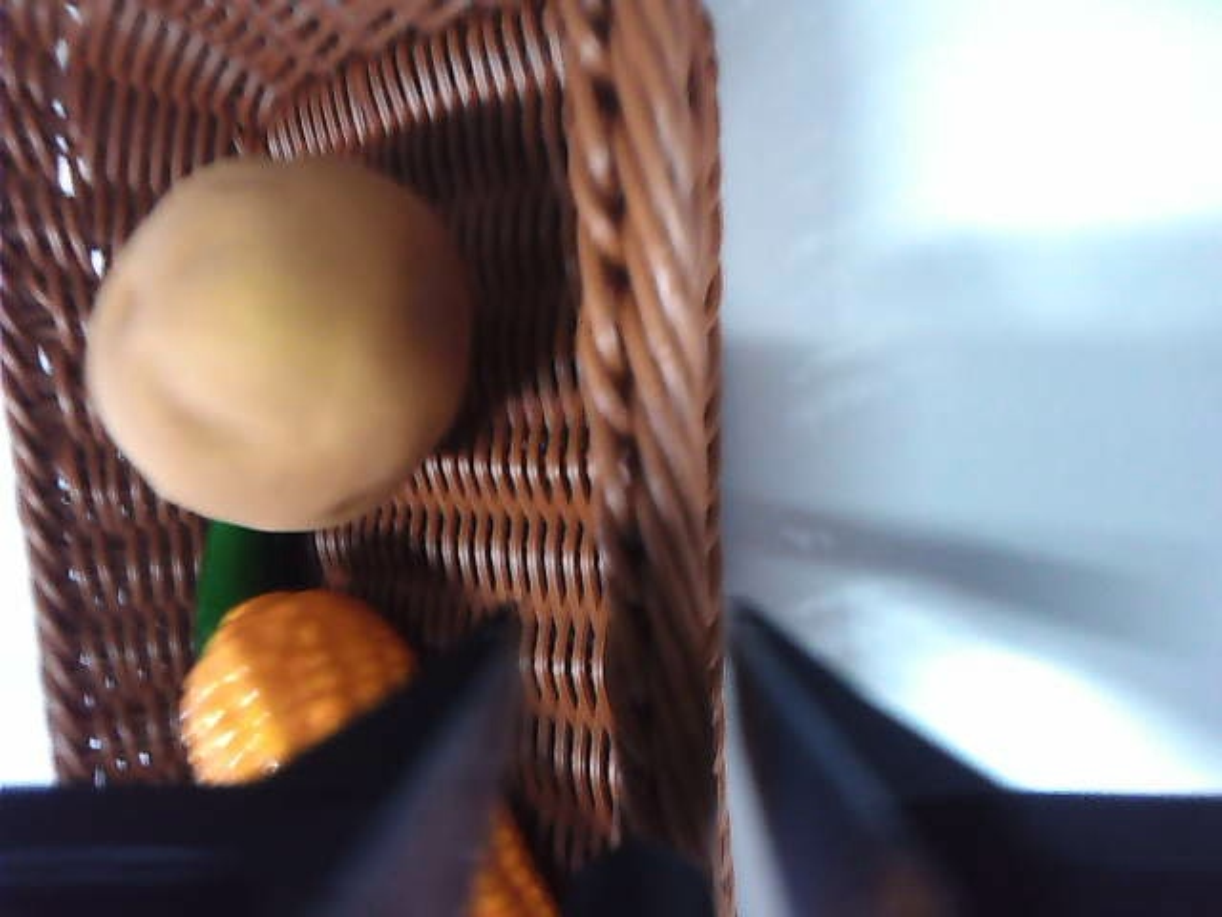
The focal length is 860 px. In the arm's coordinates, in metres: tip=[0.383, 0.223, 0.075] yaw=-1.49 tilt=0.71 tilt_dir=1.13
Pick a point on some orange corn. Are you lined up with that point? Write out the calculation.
Orange corn: pixel (294, 663)
Going straight down, the gripper lands at: (703, 598)
Gap right in the picture ≈ -0.078 m
Gap up in the picture ≈ -0.018 m
Picture right, in the arm's axes = (cos(yaw), sin(yaw)) = (cos(-1.49), sin(-1.49)) = (0.081, -0.997)
Picture up, in the arm's axes = (-sin(yaw), cos(yaw)) = (0.997, 0.081)
Move = gap right · picture right + gap up · picture up = -0.078 · (0.081, -0.997) + (-0.018) · (0.997, 0.081) = (-0.024, 0.076) m
Target = tip + move = (0.383, 0.223) + (-0.024, 0.076) = (0.359, 0.299) m
Distance to move = √((-0.024)² + 0.076²) = 0.080 m
Lined up (within 0.02 m)? 0.080 ≥ 0.02, so no
